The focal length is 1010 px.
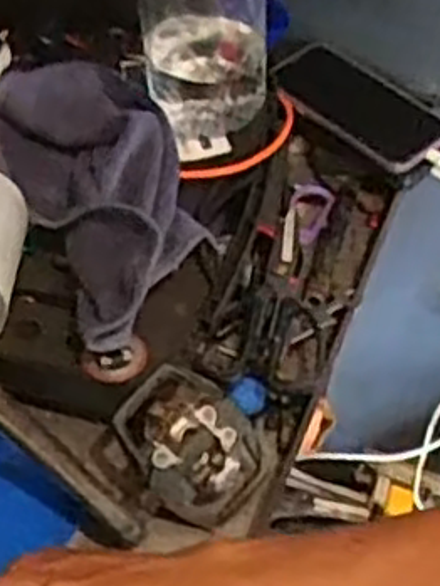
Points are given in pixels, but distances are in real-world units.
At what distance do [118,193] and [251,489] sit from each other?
21.3cm

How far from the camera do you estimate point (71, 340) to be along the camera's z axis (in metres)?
0.64

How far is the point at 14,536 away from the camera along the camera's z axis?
619 millimetres

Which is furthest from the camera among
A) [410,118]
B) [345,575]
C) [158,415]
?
[410,118]

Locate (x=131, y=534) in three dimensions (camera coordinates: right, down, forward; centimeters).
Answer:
(-5.1, 14.0, 59.2)

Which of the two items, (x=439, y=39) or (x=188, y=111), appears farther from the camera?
(x=439, y=39)

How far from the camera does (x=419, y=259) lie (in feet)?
3.58

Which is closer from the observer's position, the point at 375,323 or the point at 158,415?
the point at 158,415

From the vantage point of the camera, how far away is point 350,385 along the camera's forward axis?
1.18 m

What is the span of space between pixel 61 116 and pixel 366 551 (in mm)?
419

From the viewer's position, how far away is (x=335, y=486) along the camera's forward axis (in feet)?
4.18

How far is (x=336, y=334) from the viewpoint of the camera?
733mm

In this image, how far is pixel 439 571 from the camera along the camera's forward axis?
430 mm

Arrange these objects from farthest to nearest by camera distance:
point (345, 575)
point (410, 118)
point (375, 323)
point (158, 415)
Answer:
point (375, 323), point (410, 118), point (158, 415), point (345, 575)

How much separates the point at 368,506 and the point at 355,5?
0.63m

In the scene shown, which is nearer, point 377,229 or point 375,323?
point 377,229

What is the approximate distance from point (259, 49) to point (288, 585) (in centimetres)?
46.4

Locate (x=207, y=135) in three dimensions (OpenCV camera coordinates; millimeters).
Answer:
(-10, -123, 783)

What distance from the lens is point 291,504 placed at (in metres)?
1.14

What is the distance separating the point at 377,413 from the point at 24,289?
0.61 meters

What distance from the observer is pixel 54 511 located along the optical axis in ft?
2.05

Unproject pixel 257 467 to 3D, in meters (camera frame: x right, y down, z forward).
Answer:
(0.023, 0.108, 0.635)

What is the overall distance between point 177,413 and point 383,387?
59.7cm
